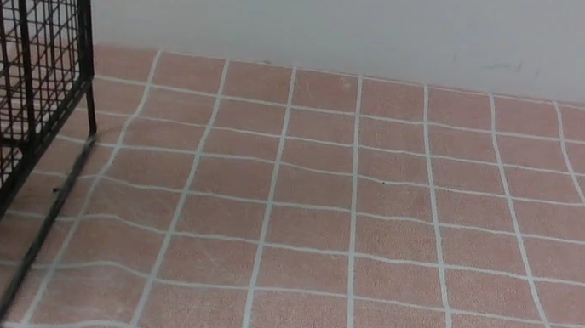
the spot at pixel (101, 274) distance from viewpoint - 38.9 cm
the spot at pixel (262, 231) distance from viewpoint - 42.7 cm
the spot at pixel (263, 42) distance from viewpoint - 59.7 cm
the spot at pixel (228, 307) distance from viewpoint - 37.3 cm
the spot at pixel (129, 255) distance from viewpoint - 40.3 cm
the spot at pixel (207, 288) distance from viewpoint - 38.3 cm
